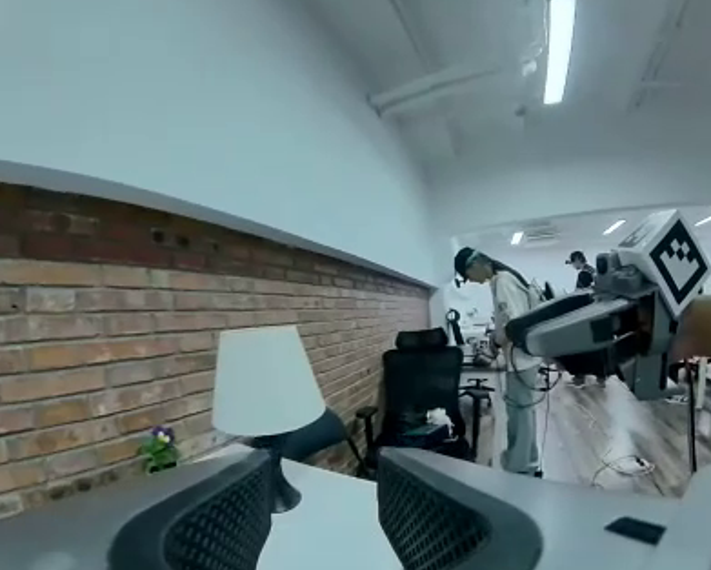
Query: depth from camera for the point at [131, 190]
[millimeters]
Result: It's about 461 mm away.
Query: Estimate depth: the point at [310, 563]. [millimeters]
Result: Maybe 290 mm.
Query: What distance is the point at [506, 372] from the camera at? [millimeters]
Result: Depth: 1571 mm.
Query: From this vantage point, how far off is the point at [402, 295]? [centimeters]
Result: Its depth is about 240 cm.
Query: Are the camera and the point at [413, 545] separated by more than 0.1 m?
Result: no
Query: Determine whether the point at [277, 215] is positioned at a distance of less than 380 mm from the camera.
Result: no
